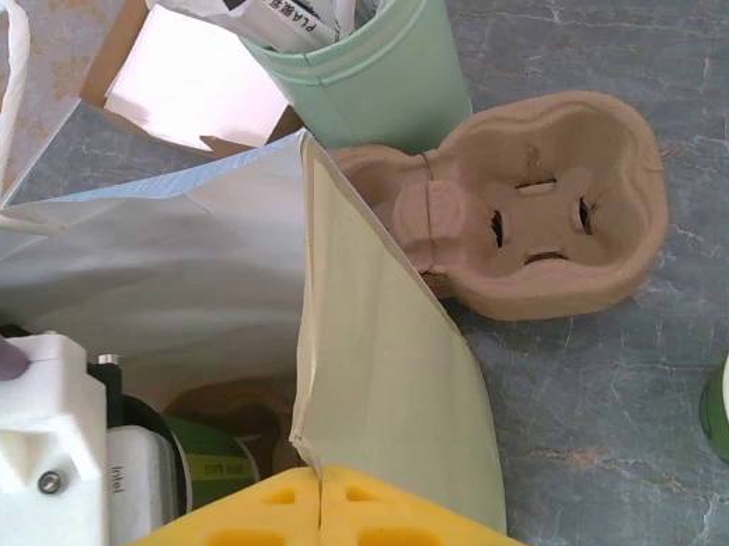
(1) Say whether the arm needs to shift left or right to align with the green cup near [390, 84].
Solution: Right.
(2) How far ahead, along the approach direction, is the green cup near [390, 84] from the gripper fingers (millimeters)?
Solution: 228 millimeters more.
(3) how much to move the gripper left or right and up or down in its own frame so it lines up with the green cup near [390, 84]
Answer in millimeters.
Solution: The gripper should go 34 millimeters to the right and 43 millimeters up.
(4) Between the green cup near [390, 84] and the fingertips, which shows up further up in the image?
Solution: The green cup near [390, 84] is further up in the image.
